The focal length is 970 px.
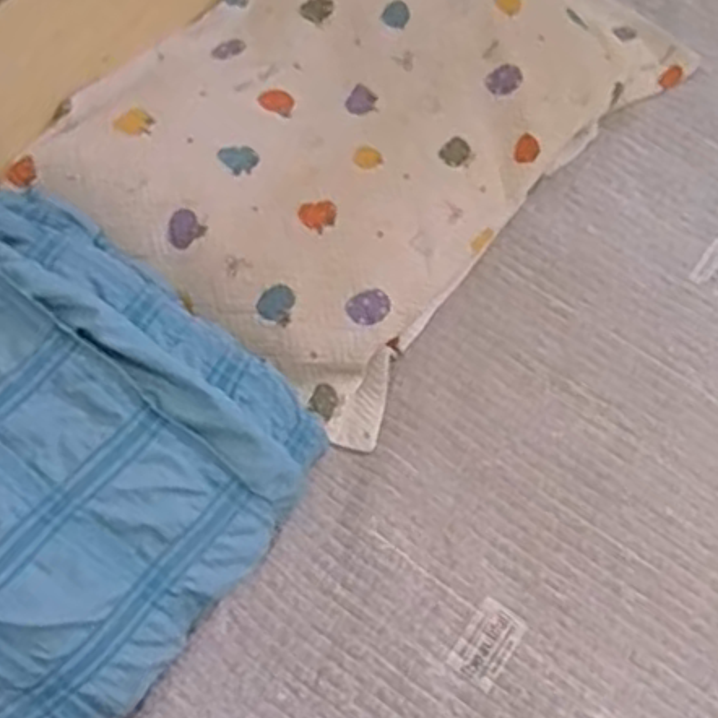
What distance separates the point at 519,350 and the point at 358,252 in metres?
0.20

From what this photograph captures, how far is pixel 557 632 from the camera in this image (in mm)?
910

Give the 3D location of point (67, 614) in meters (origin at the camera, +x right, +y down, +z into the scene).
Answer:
(-0.223, 0.196, 0.753)

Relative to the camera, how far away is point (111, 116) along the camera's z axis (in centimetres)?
107.0

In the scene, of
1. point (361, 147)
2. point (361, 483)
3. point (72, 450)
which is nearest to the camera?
point (72, 450)

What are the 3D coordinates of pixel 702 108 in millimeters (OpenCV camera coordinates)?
(438, -320, 1214)

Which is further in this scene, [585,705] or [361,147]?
[361,147]

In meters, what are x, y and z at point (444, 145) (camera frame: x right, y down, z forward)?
(0.100, -0.250, 1.128)

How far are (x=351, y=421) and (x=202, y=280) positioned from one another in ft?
0.70

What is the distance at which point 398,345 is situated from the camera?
1042 mm

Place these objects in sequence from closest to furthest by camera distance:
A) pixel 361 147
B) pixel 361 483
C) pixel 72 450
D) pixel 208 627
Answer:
pixel 72 450
pixel 208 627
pixel 361 483
pixel 361 147

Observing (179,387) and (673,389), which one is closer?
(179,387)

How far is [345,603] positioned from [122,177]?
0.50 meters

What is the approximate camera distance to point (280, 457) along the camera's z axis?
877 millimetres

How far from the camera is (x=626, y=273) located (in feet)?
3.60

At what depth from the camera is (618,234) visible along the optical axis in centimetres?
112.4

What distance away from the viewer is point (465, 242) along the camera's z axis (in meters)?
1.09

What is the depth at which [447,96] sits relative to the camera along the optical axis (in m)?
1.16

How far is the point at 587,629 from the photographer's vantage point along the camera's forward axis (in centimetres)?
91.4

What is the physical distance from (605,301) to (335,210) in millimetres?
319

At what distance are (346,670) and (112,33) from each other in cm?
72.7

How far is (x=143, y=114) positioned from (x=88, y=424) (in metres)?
0.42

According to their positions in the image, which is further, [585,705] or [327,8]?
[327,8]
